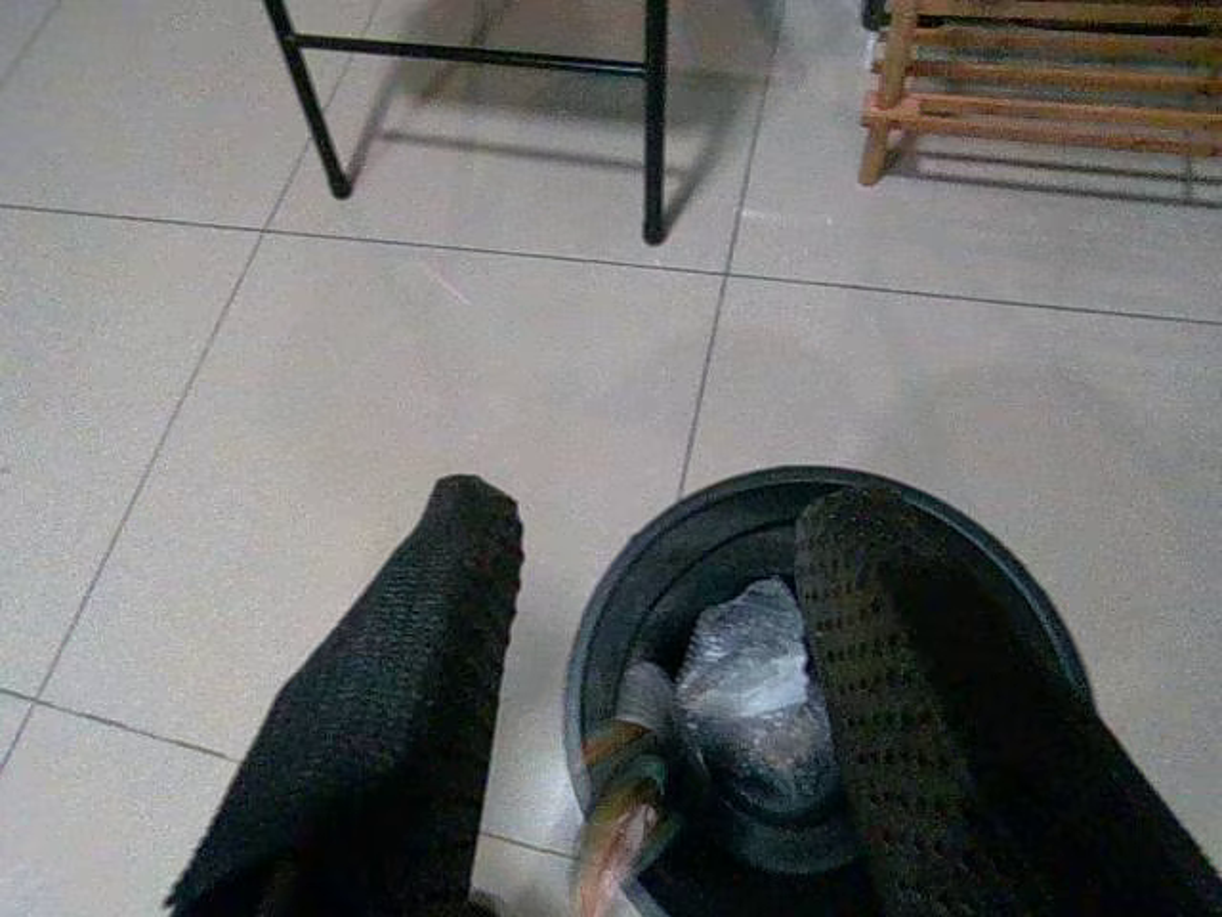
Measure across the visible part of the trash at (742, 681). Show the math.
Actual size ≈ 16.2 cm
Opposite edges: (723, 604), (777, 815)
Size in the image = √((777 − 723)² + (815 − 604)²) = 218 px
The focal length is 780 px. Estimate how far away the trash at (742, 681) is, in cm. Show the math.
Distance = focal length × actual size / size in the image = 780 × 16.2 / 218 = 58.0 cm
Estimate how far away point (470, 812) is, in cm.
6.5
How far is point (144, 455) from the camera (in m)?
0.853
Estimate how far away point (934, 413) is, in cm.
70.8
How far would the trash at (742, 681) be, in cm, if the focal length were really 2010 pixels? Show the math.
Distance = focal length × actual size / size in the image = 2010 × 16.2 / 218 = 149.4 cm
